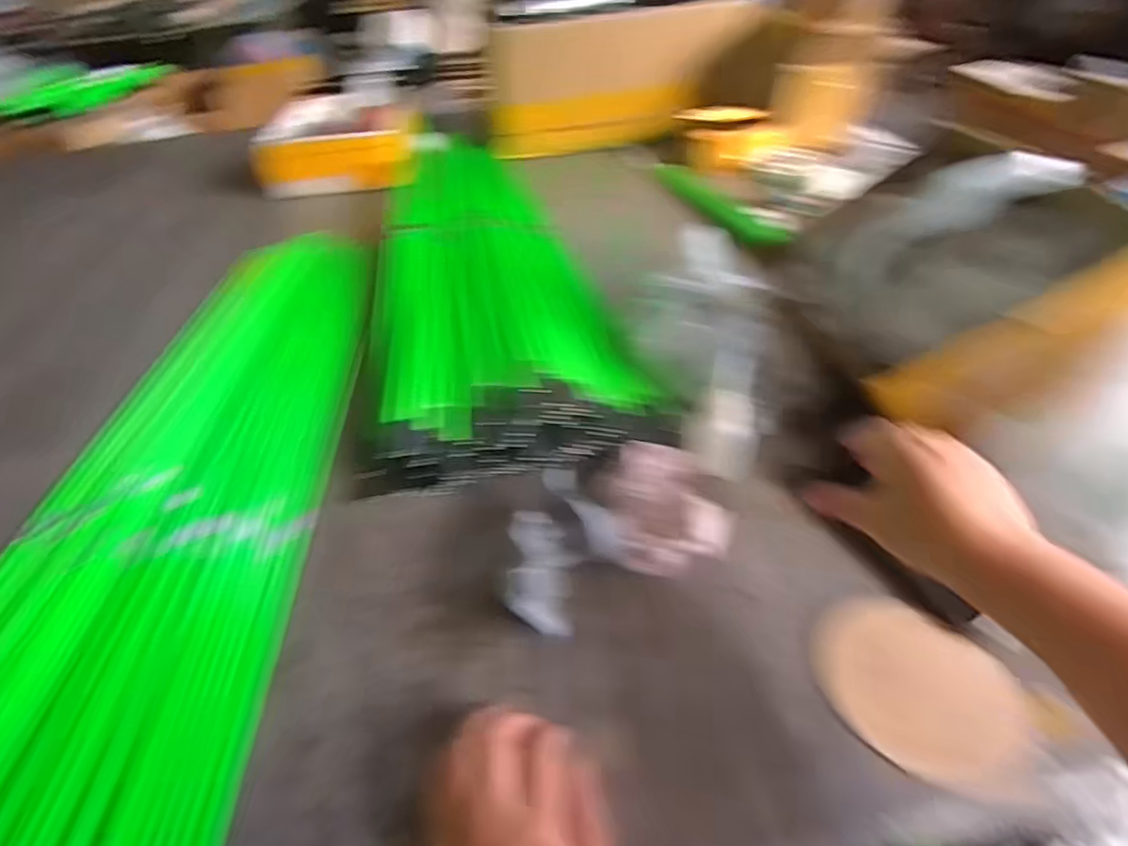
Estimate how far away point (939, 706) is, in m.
0.364
